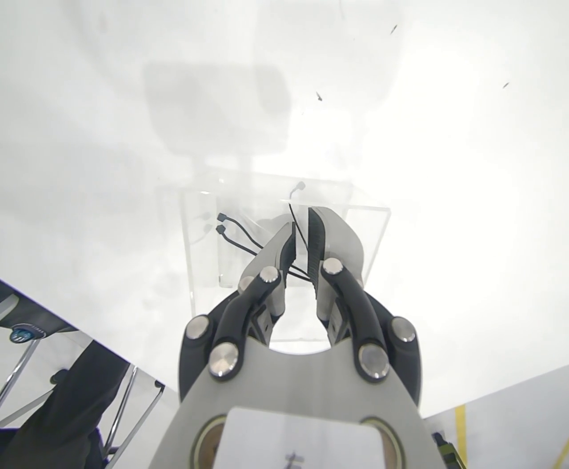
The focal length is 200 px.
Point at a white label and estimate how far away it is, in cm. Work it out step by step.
Position in the image: (255, 439)
Edge pixels: (221, 438), (381, 438)
Span in pixels = 381 - 221 = 160 px
True span: about 3.6 cm
Depth = focal length * true span / span in pixels = 200 * 3.6 / 160 = 4.5 cm
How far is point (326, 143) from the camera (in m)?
0.117
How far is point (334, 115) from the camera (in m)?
0.111
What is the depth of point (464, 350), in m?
0.226
